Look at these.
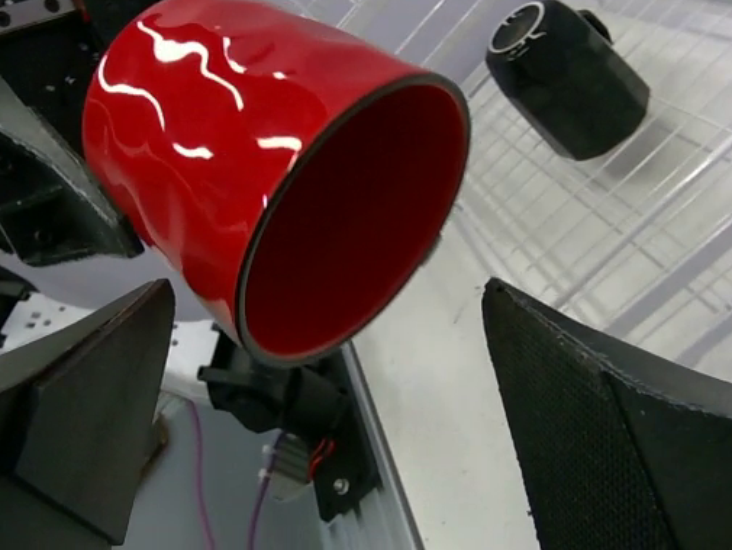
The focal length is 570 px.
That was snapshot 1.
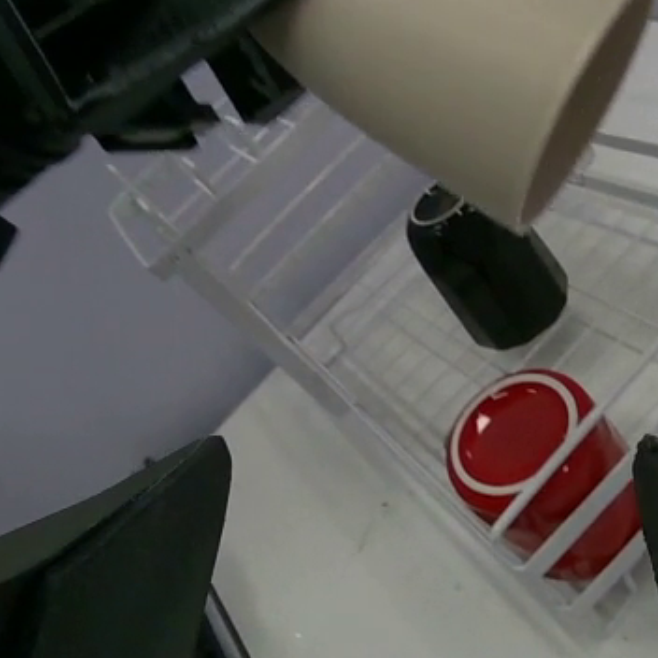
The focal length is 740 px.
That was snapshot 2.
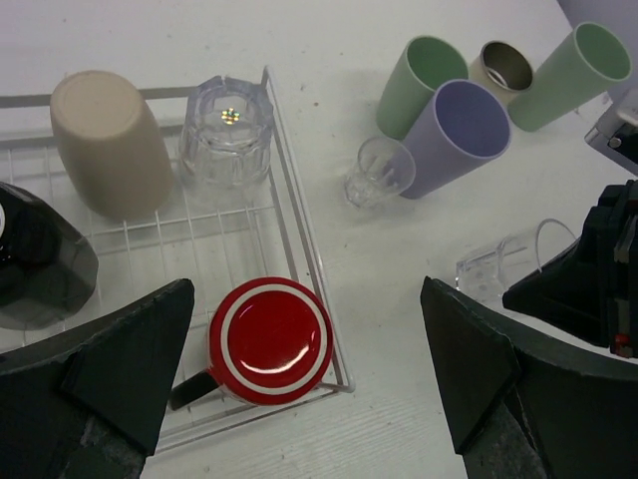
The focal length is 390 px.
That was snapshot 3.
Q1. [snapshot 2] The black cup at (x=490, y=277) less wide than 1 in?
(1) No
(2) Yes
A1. (1)

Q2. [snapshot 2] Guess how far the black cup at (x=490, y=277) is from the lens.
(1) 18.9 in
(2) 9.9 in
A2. (1)

